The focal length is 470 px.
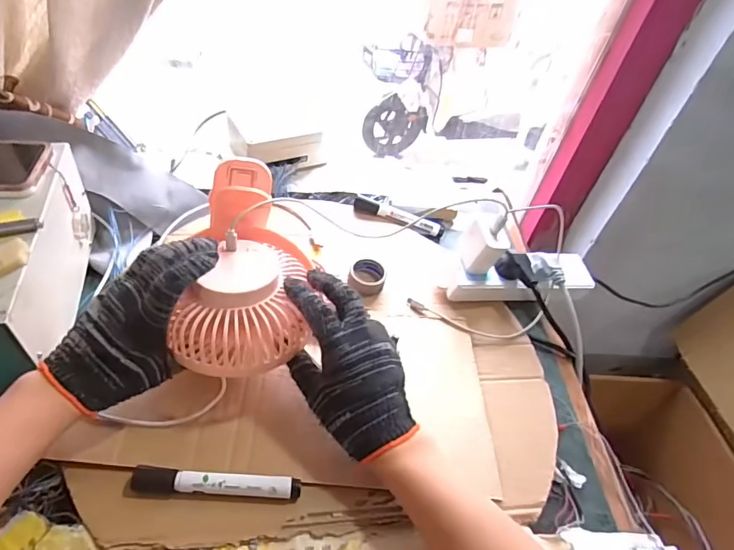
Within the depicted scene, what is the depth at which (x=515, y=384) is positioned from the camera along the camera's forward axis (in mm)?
503

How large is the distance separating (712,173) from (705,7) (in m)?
0.382

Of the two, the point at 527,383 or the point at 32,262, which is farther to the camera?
the point at 527,383

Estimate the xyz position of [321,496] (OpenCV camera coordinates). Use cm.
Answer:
(-3.8, 18.2, 38.6)

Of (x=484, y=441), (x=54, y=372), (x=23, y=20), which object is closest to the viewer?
(x=54, y=372)

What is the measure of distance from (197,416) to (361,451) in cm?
15.2

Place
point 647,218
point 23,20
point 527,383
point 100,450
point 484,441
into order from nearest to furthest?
point 100,450
point 484,441
point 527,383
point 23,20
point 647,218

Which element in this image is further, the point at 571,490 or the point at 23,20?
the point at 23,20

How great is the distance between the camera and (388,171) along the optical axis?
2.377 feet

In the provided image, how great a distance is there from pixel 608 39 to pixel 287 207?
58.8 centimetres

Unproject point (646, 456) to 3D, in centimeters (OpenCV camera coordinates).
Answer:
(69.0, 45.2, 125.3)

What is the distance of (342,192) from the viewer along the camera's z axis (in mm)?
653

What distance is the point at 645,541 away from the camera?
1.386 ft

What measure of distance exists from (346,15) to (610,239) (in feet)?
6.472

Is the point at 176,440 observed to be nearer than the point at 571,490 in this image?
Yes

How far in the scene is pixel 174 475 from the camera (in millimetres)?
363

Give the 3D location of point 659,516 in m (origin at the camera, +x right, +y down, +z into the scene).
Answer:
(0.674, 0.562, 1.173)

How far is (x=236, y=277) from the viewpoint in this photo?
40.1 cm

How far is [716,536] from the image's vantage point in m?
1.122

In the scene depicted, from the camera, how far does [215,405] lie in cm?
42.4

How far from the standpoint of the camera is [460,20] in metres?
2.214

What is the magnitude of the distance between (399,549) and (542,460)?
0.162 meters

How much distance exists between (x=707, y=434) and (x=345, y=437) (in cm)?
106.4
